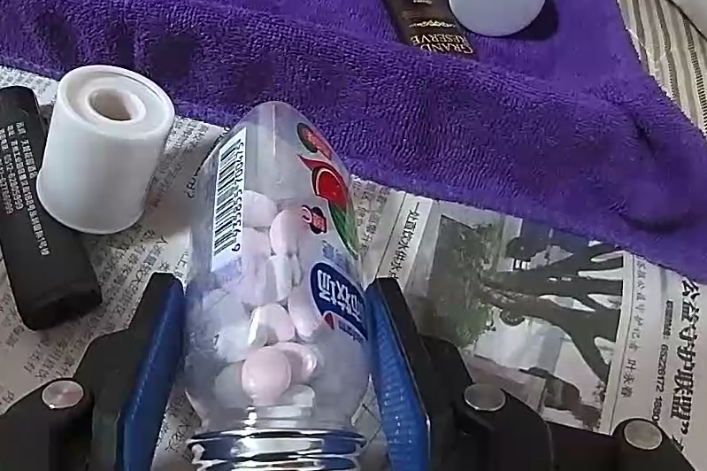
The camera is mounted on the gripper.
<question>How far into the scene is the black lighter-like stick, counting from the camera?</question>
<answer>About 0.127m.</answer>
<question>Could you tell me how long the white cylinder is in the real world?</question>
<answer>Approximately 0.041m.</answer>
